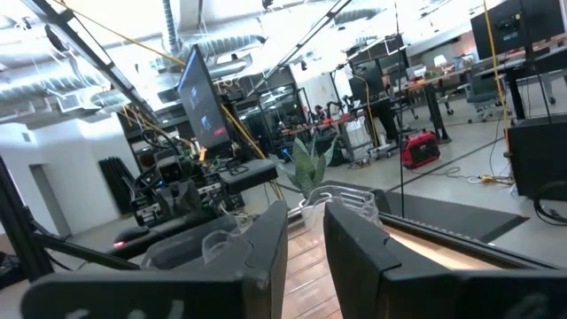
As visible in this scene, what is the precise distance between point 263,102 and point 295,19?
135.4 centimetres

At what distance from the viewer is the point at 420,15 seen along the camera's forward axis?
446.1 cm

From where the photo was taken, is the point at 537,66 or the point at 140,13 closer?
the point at 537,66

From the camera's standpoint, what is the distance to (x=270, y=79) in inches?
188.31

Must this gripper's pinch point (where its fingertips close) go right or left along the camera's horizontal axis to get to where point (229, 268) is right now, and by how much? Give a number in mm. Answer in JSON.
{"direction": "left", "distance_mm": 21}

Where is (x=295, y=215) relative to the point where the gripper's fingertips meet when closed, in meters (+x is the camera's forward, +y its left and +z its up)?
(0.722, -0.028, -0.140)

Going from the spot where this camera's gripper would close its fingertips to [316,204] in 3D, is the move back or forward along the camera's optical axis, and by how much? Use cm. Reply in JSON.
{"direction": "forward", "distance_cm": 60.3}

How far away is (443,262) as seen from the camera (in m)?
0.441

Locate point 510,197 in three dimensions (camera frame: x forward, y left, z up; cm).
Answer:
(210.5, -170.0, -26.8)

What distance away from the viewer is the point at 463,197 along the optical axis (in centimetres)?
234.5

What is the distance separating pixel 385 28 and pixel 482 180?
10.866 feet

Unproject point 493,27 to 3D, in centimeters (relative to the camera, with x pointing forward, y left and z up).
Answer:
(262.0, -196.1, 123.1)

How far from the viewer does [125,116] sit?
4.519 metres

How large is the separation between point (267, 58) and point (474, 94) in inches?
122.19

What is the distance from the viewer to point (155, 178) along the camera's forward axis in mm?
600

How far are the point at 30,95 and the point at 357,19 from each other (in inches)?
184.19

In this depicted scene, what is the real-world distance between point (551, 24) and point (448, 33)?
2.280 metres

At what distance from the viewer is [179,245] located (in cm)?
60.5

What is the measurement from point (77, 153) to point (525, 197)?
5.217 metres

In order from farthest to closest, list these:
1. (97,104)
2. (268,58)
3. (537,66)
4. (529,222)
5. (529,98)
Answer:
(268,58)
(97,104)
(529,98)
(537,66)
(529,222)

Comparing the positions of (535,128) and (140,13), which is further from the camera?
(140,13)

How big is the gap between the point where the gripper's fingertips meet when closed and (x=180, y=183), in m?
0.513

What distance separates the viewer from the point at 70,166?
4.126m

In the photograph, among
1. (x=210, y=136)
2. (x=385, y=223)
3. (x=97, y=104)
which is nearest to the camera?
(x=385, y=223)

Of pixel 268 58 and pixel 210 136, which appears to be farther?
pixel 268 58

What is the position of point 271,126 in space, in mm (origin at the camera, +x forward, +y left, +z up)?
(4751, 173, 575)

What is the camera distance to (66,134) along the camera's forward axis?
413.4 cm
